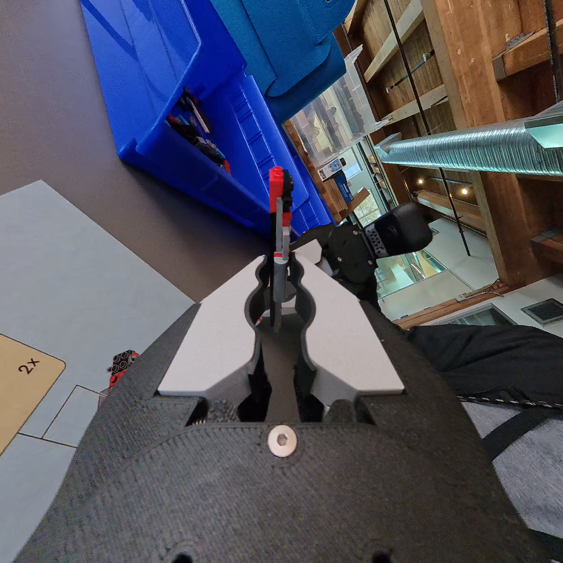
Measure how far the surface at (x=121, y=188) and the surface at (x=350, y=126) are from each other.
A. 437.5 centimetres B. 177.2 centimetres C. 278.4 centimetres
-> B. 177.2 centimetres
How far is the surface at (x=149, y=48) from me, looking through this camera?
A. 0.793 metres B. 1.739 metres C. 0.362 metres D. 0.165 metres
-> D. 0.165 metres
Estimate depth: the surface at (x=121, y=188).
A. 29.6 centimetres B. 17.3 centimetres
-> B. 17.3 centimetres
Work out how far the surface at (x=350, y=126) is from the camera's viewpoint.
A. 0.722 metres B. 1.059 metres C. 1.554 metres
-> C. 1.554 metres
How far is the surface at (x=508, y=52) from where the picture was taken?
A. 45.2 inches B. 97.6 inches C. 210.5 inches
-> B. 97.6 inches
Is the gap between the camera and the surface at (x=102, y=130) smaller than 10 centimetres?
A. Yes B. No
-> B. No
